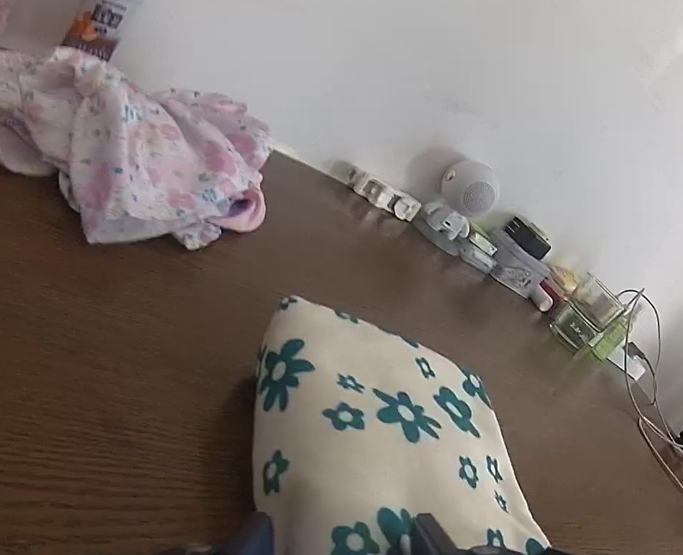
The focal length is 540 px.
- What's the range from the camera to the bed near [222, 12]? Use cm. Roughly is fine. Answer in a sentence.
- The camera can't see the bed from here.
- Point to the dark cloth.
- I can't see the dark cloth here.
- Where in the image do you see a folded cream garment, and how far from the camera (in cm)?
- [380, 447], 17 cm
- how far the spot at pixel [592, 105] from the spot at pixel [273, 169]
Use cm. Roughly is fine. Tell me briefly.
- Looks like 53 cm.
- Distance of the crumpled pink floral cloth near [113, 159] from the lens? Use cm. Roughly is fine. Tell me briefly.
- 28 cm from the camera.
